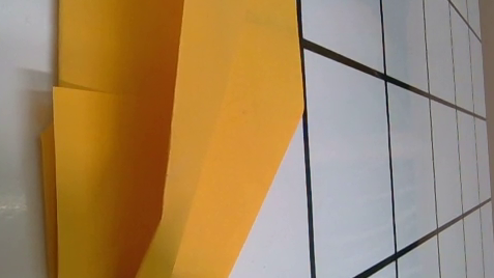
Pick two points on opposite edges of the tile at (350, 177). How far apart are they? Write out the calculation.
Actual span ≈ 9.4 cm
Edges: (343, 65), (356, 272)
Apparent span = √((356 − 343)² + (272 − 65)²) = 207 px
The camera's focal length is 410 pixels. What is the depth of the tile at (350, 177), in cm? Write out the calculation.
Distance = focal length × actual span / apparent span = 410 × 9.4 / 207 = 18.6 cm
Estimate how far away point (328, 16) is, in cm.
17.8
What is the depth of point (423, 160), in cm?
28.0
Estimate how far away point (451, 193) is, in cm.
34.2
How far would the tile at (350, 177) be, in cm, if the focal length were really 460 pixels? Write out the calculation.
Distance = focal length × actual span / apparent span = 460 × 9.4 / 207 = 20.9 cm
